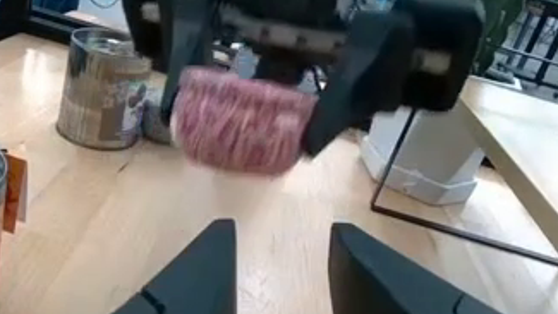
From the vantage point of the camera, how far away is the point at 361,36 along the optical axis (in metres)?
0.268

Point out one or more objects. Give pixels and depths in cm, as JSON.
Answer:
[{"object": "tin", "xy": [239, 119], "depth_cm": 22.6}]

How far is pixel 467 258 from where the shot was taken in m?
0.512

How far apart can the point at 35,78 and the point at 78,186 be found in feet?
0.761

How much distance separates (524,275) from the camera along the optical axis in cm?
51.8

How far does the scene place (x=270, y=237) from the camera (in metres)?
0.443

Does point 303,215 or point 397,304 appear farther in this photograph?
point 303,215

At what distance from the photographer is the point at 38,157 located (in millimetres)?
447

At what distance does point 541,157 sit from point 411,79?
0.096m

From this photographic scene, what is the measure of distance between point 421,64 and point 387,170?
278 mm

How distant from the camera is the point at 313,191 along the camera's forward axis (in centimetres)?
54.1

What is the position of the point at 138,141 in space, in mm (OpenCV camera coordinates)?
(-136, -15, 528)

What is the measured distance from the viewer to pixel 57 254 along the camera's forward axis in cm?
34.6

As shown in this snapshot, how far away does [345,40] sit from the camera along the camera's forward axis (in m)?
0.269

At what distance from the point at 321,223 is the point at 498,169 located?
0.201 meters

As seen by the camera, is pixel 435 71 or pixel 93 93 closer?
pixel 435 71

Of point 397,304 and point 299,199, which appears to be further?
point 299,199

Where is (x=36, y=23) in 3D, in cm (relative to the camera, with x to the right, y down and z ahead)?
(-32.1, -17.7, 71.3)
